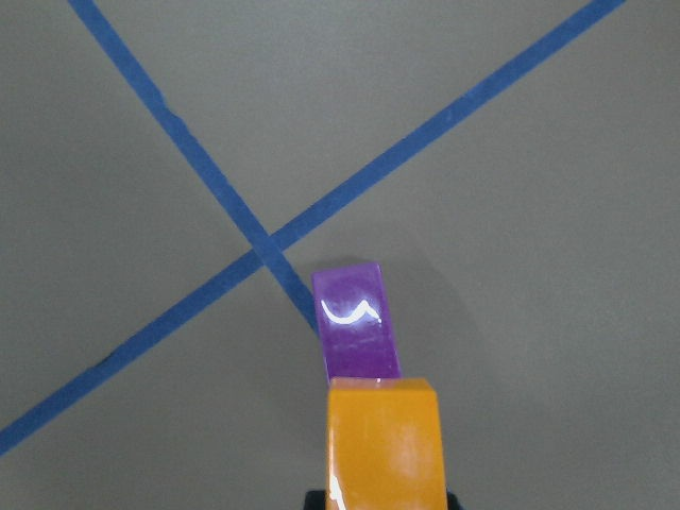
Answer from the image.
Input: Depth reading at the purple plastic brick located at [357, 323], in cm?
Output: 21.4
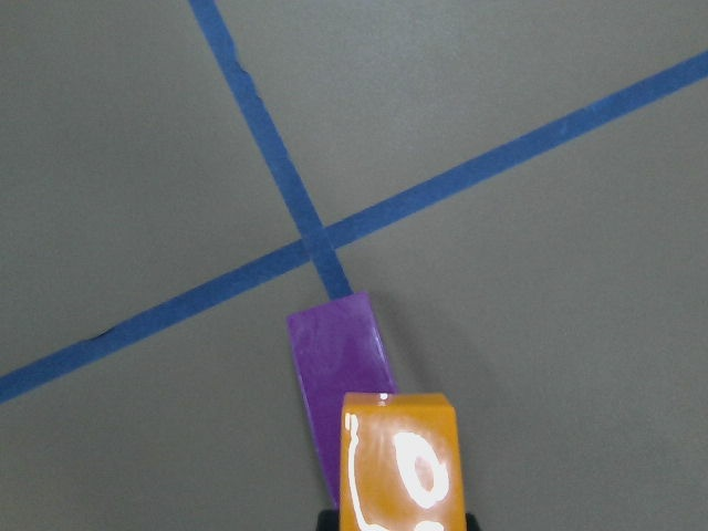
Input: Depth reading at the blue tape crossing located at [315, 238], in cm?
Output: 20.8
